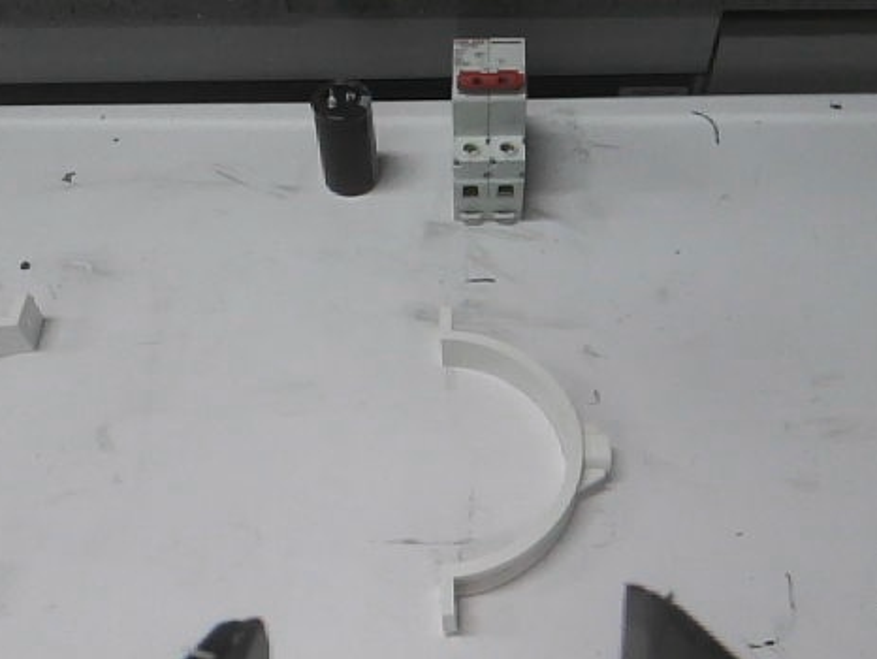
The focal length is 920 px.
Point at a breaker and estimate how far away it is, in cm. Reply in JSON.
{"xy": [490, 64], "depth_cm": 44.1}
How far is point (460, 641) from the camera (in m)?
0.367
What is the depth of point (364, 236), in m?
0.483
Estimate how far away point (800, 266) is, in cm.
45.9
